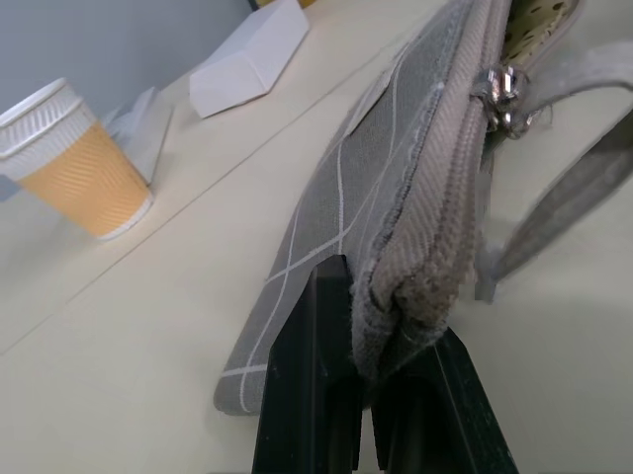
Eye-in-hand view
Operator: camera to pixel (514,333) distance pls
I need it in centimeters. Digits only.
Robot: 11.0
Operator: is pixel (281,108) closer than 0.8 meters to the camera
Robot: yep
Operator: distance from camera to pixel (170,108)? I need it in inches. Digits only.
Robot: 18.2
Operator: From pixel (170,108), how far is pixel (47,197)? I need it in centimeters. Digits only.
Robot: 23.5
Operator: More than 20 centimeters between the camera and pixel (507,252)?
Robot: nope
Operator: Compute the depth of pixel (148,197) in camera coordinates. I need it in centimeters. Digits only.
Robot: 30.7
